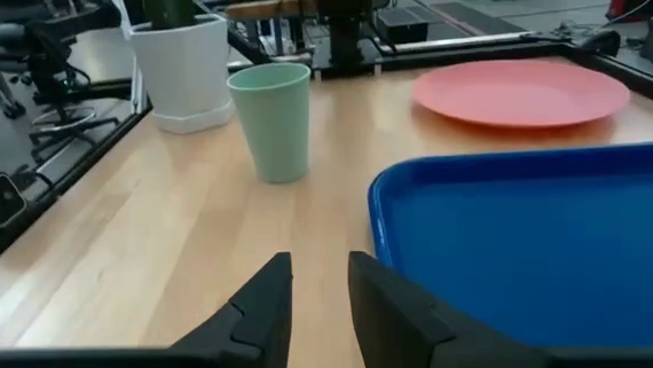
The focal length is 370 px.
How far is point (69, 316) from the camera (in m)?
0.28
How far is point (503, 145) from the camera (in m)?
0.40
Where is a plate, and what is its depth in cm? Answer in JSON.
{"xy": [512, 93], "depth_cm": 51.6}
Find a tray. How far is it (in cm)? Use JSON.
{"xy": [517, 231], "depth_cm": 29.0}
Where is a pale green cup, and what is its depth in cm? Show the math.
Position in the image: (273, 135)
Opposite edges: (269, 64), (269, 181)
Apparent span = 181 - 64 = 117 px
True span ~ 12.2 cm
Distance = focal length * true span / apparent span = 370 * 12.2 / 117 = 38.6 cm
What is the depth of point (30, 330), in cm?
26.9
